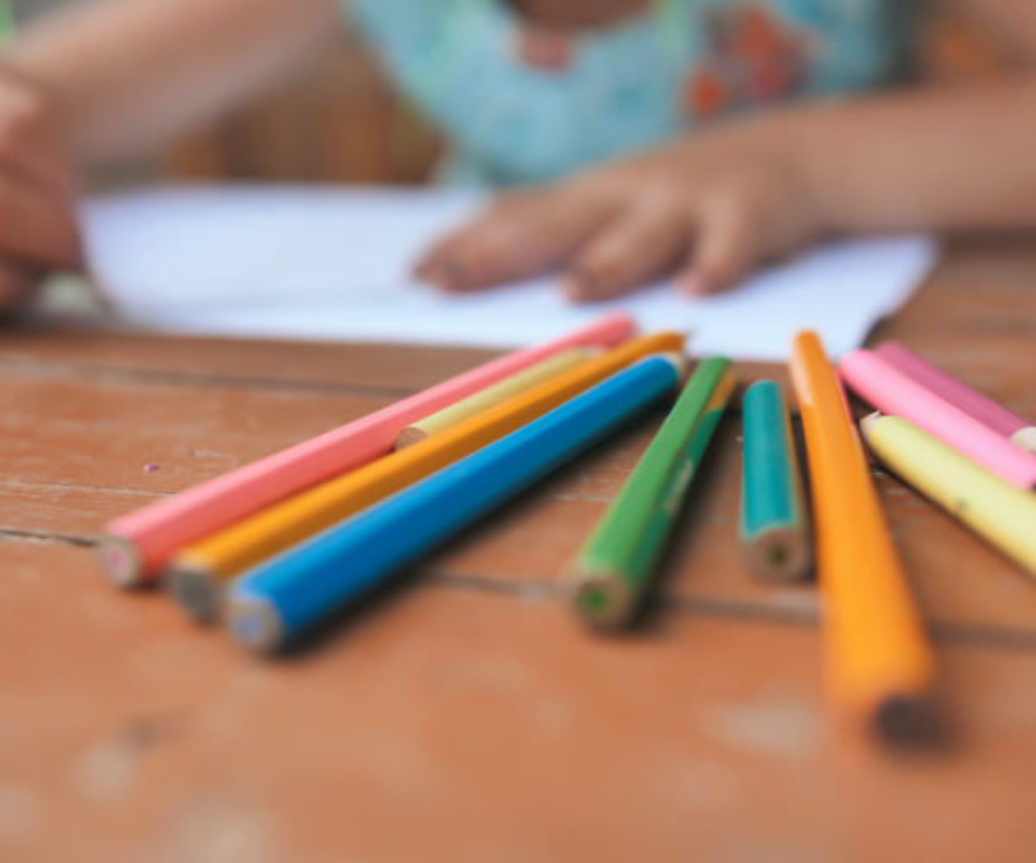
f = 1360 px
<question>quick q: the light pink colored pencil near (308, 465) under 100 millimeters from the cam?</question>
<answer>no</answer>
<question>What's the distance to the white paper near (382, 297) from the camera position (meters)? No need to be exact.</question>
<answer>0.44 meters</answer>
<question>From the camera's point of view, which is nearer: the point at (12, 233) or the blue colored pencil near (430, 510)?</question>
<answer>the blue colored pencil near (430, 510)</answer>
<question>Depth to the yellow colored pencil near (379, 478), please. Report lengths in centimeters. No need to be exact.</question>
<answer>24 centimeters</answer>
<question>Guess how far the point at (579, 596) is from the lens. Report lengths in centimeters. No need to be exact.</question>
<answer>21 centimeters</answer>
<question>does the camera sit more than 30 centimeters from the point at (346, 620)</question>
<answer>no</answer>
